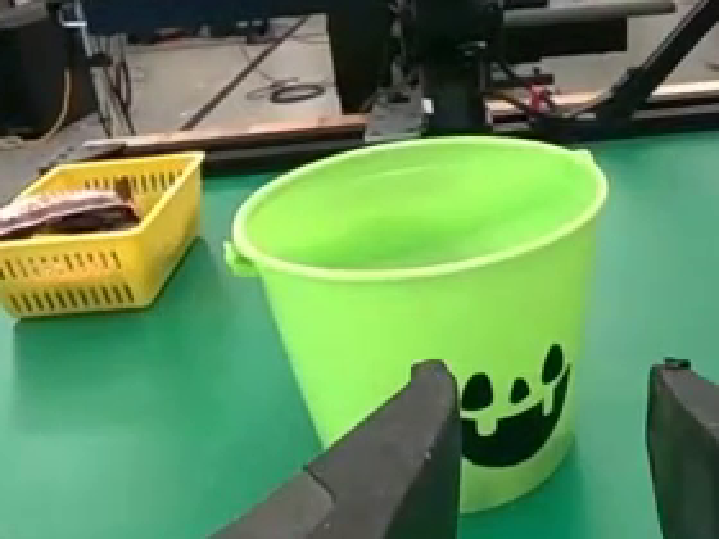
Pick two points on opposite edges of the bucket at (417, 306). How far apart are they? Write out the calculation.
Actual size ≈ 12.3 cm
Opposite edges: (264, 291), (584, 339)
Apparent size = √((584 − 264)² + (339 − 291)²) = 324 px
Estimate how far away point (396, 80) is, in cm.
85.0
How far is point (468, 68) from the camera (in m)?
0.727
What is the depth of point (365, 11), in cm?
103.1
